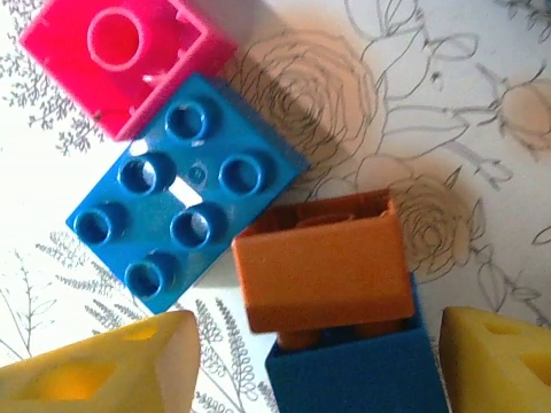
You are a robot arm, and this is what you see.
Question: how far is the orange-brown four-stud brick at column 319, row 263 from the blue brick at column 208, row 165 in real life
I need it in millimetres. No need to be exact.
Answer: 33 millimeters

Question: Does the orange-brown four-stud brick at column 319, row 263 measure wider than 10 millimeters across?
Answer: yes

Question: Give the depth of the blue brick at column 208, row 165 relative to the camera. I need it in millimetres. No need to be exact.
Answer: 96 millimeters

